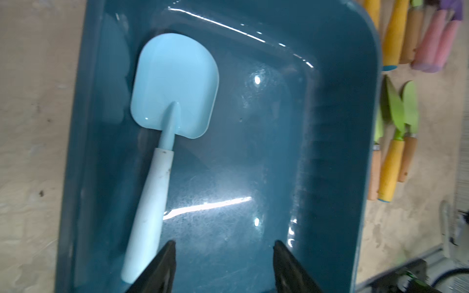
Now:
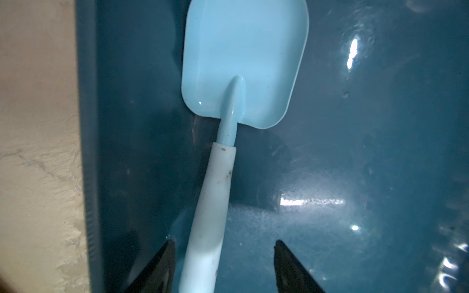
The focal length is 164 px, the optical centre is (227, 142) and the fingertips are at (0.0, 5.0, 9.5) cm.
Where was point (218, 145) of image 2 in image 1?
[160, 149]
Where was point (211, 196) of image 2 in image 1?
[154, 188]
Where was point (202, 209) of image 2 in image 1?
[146, 199]
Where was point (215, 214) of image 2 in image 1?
[157, 203]
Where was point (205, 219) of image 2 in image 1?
[149, 206]
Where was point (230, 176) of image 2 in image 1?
[169, 172]
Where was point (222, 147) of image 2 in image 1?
[163, 151]
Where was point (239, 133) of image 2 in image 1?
[174, 143]
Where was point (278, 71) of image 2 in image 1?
[200, 102]
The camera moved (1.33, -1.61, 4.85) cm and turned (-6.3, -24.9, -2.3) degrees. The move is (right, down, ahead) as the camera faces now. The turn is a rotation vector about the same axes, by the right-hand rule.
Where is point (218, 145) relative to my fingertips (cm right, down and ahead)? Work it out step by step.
Match in image 1: (160, 149)
Lens distortion: small
With the camera's turn undone = (160, 149) rotated by (6.3, 24.9, 2.3) degrees = (235, 130)
Disparity in x = 235 − 218 = 17 px
Pixels from centre = 235 − 227 = 8 px
Depth = (focal length × move right − pixels from centre × move ahead) ÷ disparity = (164 × 1.33 − 8 × 4.85) ÷ 17 = (218.12 − 38.8) ÷ 17 = 179.32 ÷ 17 = 10.5 cm
Right of the camera = (x − centre x) × depth ÷ focal length = (218 − 227) × 10.5 ÷ 164 = -0.6 cm
Down from the camera = (y − centre y) × depth ÷ focal length = (145 − 142) × 10.5 ÷ 164 = 0.2 cm
From the fingertips = (right, down, depth) − fingertips = (-0.6, 0.2, 10.5) − (0.0, 5.0, 9.5) = (-0.6, -4.8, 1.0) cm
Is that point where the fingertips would close? no
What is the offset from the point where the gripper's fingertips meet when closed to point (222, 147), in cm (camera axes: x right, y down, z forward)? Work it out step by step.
Match in image 1: (163, 151)
Lens distortion: small
With the camera's turn undone = (163, 151) rotated by (6.3, 24.9, 2.3) degrees = (237, 132)
Disparity in x = 237 − 222 = 15 px
Pixels from centre = 237 − 227 = 10 px
Depth = (focal length × move right − pixels from centre × move ahead) ÷ disparity = (164 × 1.33 − 10 × 4.85) ÷ 15 = (218.12 − 48.5) ÷ 15 = 169.62 ÷ 15 = 11.3 cm
Right of the camera = (x − centre x) × depth ÷ focal length = (222 − 227) × 11.3 ÷ 164 = -0.3 cm
Down from the camera = (y − centre y) × depth ÷ focal length = (147 − 142) × 11.3 ÷ 164 = 0.3 cm
From the fingertips = (right, down, depth) − fingertips = (-0.3, 0.3, 11.3) − (0.0, 5.0, 9.5) = (-0.3, -4.7, 1.8) cm
Is that point where the fingertips would close? no
